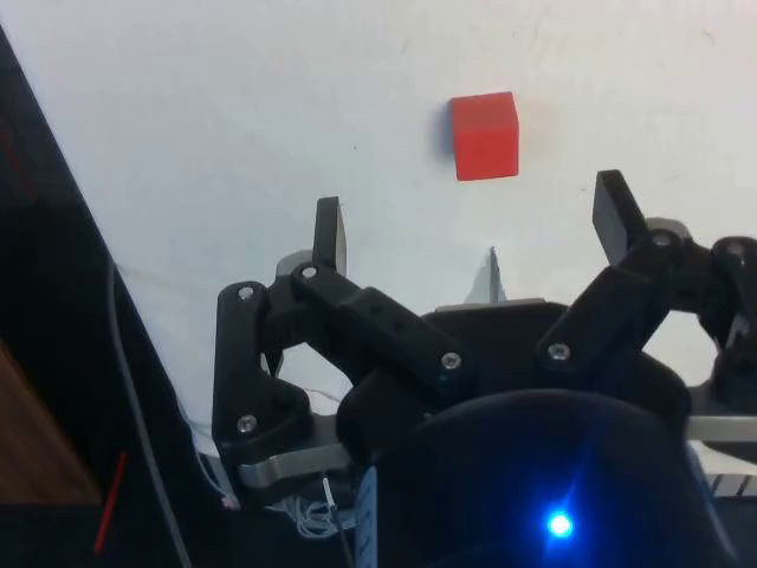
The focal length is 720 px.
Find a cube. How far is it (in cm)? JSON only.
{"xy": [485, 135], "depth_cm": 54.8}
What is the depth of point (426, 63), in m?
0.562
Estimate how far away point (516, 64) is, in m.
0.561
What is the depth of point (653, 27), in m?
0.540
